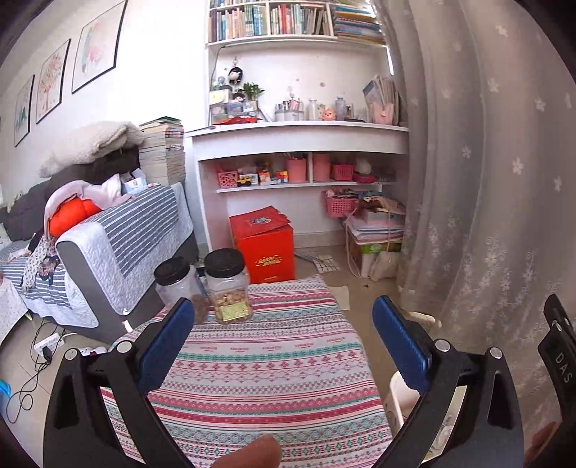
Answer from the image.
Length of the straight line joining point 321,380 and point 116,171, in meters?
around 1.005 meters

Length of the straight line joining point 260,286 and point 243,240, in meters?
around 0.361 meters

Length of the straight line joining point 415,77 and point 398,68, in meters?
around 0.230 meters

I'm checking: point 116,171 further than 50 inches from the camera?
no

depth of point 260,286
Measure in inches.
around 24.7 inches

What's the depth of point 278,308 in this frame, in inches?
around 21.9 inches

